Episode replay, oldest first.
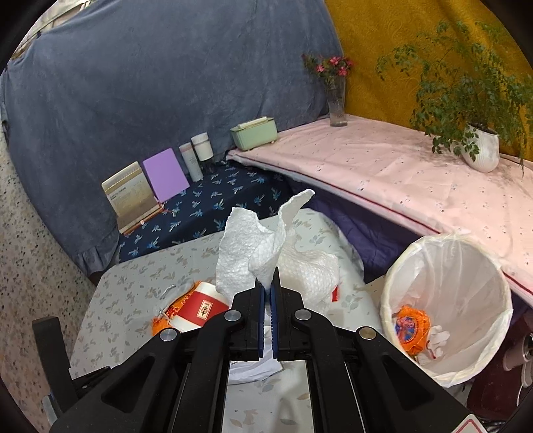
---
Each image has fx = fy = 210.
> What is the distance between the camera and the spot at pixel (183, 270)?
425 millimetres
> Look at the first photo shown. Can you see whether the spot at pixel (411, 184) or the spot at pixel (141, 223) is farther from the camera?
The spot at pixel (141, 223)
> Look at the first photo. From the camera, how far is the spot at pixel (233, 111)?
909 millimetres
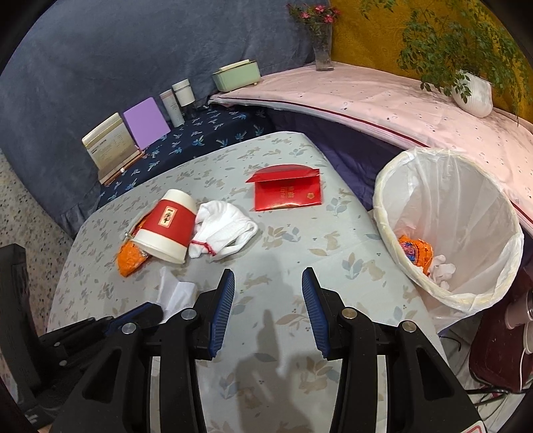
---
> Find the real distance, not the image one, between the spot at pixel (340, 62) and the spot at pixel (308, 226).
1181 millimetres
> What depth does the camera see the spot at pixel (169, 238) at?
229 millimetres
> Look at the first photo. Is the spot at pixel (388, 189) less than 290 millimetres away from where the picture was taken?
No
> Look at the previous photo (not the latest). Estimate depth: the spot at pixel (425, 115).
441 millimetres
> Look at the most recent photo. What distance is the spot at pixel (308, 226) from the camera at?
240 millimetres
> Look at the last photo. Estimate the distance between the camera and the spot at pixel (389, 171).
244 millimetres
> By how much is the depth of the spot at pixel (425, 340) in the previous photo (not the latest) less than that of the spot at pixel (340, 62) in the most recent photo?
563 millimetres
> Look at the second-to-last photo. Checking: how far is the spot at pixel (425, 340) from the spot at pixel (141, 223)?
1012 millimetres
